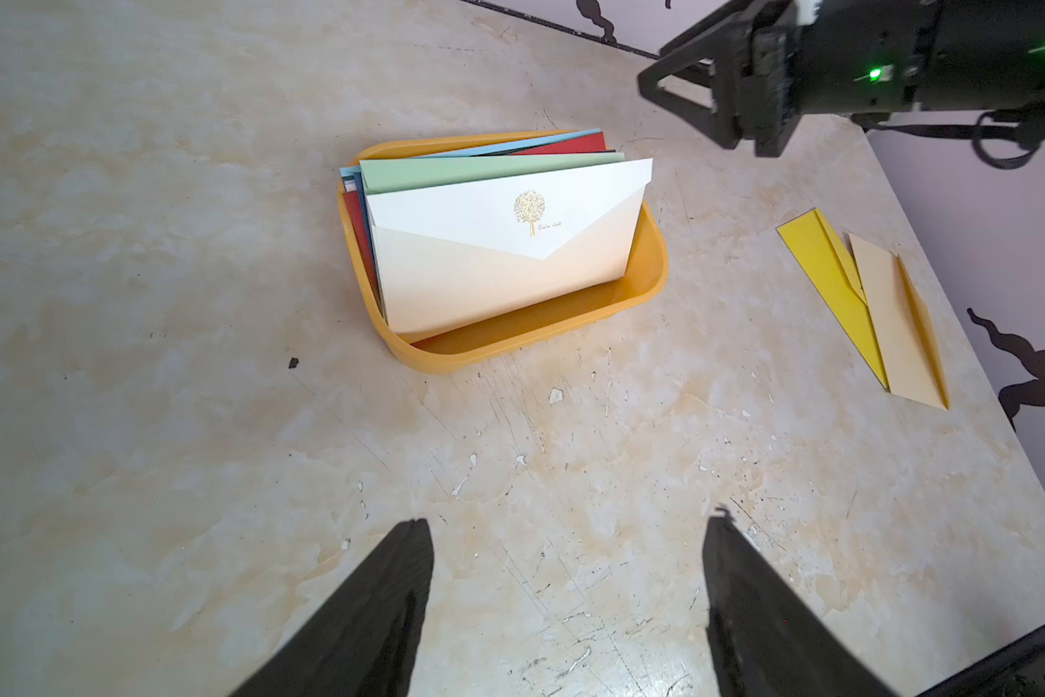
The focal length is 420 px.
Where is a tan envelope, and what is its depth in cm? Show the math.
Position in the image: (901, 331)
Edge pixels: (881, 247), (923, 403)
Size in the image = √((923 - 881)² + (403 - 247)²) = 162 px
Actual size ≈ 21.8 cm
Depth = focal length × actual size / size in the image = 420 × 21.8 / 162 = 56.5 cm
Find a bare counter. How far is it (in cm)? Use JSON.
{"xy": [150, 272], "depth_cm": 27.3}
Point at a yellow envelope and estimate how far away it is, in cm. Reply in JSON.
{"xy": [823, 272], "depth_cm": 54.7}
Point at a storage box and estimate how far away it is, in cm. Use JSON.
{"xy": [537, 338], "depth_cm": 29.3}
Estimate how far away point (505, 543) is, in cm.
29.0
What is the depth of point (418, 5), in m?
0.459
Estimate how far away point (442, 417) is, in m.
0.307
